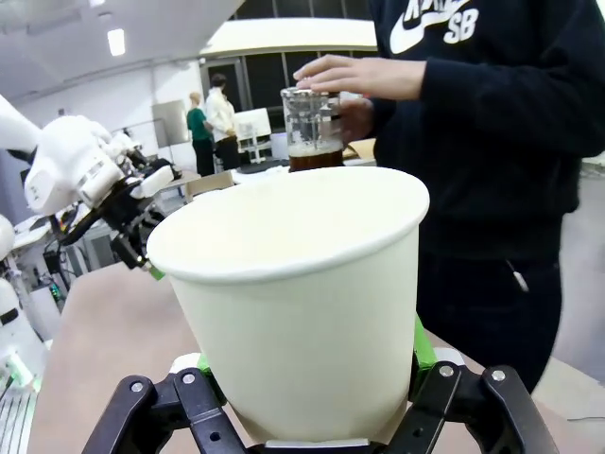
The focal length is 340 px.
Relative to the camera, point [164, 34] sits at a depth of 4.0 m.
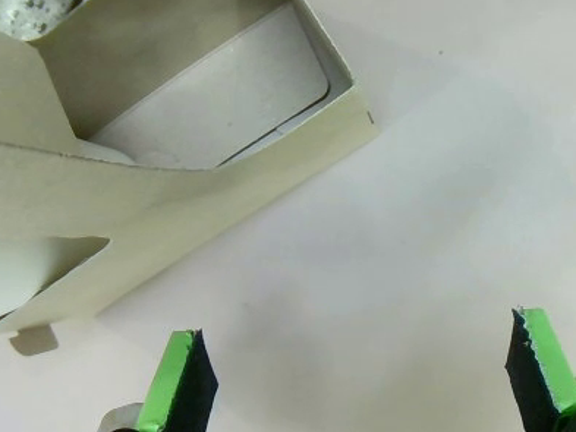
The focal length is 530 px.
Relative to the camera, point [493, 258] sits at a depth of 0.2 m.
